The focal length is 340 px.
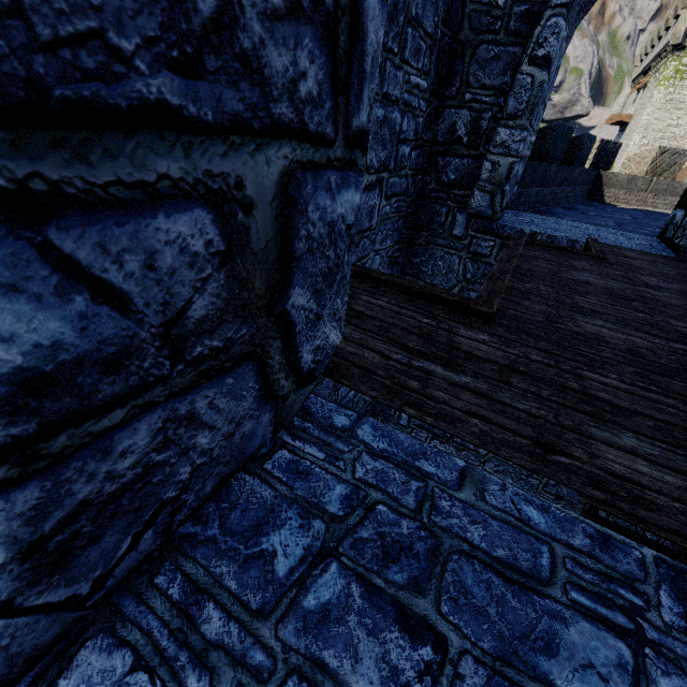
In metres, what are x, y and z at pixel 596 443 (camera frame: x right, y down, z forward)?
(1.13, 0.45, 1.53)

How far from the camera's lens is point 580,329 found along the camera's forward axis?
8.55 feet

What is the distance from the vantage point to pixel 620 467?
1.43m

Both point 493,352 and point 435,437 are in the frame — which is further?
point 435,437

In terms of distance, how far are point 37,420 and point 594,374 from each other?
2487 mm

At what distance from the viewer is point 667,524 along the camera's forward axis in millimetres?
1222

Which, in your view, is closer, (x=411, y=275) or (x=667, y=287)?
(x=667, y=287)

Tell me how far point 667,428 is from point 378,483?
1.53 m

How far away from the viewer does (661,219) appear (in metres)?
10.6

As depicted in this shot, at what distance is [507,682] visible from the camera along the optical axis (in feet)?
2.67

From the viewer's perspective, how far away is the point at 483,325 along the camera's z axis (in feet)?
7.98

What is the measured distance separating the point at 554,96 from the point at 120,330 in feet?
291

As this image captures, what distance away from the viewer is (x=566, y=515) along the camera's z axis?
122 cm

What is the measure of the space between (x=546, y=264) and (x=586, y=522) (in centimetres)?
361

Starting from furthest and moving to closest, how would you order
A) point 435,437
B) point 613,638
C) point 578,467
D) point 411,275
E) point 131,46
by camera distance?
point 435,437 > point 411,275 > point 578,467 > point 613,638 > point 131,46

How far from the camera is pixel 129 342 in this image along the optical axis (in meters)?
0.65

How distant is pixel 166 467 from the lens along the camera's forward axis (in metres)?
0.86

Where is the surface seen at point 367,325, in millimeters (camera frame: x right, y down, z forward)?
(155, -113, 2199)

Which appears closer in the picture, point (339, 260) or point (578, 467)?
point (339, 260)

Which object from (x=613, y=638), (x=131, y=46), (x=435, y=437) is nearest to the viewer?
(x=131, y=46)

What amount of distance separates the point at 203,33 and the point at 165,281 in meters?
0.42

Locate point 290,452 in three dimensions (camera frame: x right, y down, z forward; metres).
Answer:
(-0.20, 0.42, 1.31)

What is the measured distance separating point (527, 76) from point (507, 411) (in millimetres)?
5792
